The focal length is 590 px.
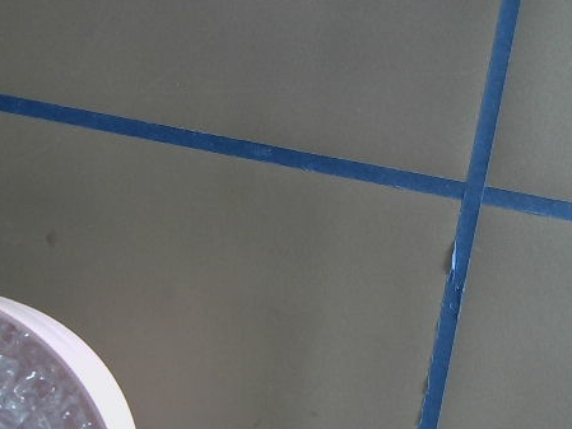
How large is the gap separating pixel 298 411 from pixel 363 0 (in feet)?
0.781

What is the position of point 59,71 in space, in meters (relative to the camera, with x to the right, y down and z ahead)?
(-0.134, -0.084, 0.350)

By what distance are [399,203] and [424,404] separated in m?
0.114

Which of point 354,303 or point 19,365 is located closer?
point 19,365

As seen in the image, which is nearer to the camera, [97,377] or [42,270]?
[97,377]

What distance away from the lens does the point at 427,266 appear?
0.331 meters

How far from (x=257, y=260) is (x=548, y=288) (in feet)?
0.537

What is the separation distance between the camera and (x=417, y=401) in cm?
33.1

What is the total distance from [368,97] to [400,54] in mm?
31

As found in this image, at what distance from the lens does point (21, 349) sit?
30.3cm

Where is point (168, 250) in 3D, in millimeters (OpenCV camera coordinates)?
(-68, 21, 343)

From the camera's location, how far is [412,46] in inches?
13.12

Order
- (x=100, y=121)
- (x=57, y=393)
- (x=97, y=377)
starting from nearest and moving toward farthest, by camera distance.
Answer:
(x=97, y=377) < (x=57, y=393) < (x=100, y=121)

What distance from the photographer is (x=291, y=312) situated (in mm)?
337

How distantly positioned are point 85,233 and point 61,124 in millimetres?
66

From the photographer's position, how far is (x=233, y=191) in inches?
13.40

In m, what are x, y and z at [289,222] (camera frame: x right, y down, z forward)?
(0.002, 0.004, 0.338)

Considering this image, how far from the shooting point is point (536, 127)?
328mm

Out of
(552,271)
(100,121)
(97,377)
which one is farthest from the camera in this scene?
(100,121)

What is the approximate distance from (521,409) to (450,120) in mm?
167

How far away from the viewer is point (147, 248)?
34.4cm

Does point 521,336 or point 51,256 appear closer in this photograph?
point 521,336

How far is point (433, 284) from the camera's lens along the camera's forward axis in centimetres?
33.1
